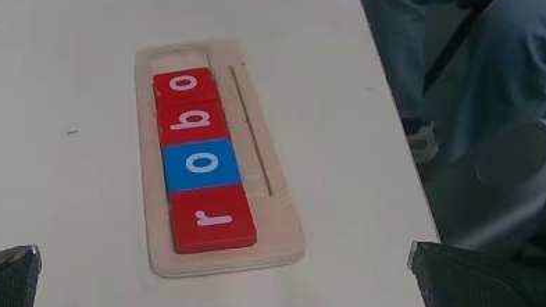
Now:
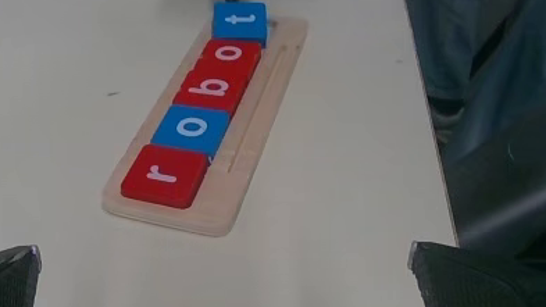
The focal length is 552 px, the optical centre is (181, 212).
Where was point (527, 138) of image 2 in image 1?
[494, 159]
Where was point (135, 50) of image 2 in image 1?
[99, 84]
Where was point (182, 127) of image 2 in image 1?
moved
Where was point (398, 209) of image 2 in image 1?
[393, 245]
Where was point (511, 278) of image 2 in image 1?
on the gripper
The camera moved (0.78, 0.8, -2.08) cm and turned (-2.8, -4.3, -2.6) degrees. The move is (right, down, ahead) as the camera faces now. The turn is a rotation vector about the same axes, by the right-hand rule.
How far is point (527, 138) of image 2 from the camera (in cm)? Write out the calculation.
Same point in image 1: (494, 159)
Lens distortion: small
Corrected for the turn = (494, 159) rotated by (2.8, 4.3, 2.6) degrees = (556, 144)
Parallax in x = 556 - 527 = 29 px
Pixels from centre = 556 - 181 = 375 px
Depth = (focal length * move right - pixels from centre * move ahead) / parallax = (552 * 0.78 - 375 * (-2.08)) / 29 = (430.56 - (-780)) / 29 = 1210.56 / 29 = 41.7 cm
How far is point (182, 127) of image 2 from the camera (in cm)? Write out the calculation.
Same point in image 1: it moved, so can't triangulate
Depth by eye ~ 26.3 cm
